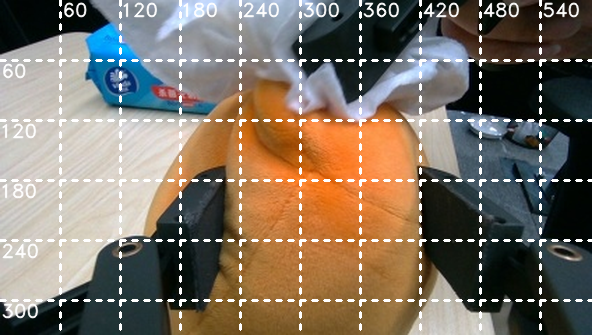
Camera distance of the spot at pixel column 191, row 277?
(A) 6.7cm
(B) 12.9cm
A

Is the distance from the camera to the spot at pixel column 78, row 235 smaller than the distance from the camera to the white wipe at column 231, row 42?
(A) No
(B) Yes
A

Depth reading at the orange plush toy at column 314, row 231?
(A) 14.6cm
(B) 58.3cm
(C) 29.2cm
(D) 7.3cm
D

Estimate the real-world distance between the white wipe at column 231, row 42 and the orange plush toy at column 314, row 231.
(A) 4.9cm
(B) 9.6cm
A

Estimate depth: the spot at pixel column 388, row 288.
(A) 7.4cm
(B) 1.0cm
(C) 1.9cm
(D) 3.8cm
A

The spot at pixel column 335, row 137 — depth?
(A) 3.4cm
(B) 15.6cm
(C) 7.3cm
C

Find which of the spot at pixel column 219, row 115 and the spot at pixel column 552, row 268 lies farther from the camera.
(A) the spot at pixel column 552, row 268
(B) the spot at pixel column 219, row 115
B

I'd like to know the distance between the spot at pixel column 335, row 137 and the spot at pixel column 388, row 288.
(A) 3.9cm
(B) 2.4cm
A

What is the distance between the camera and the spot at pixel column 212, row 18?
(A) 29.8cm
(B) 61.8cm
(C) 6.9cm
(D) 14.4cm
C

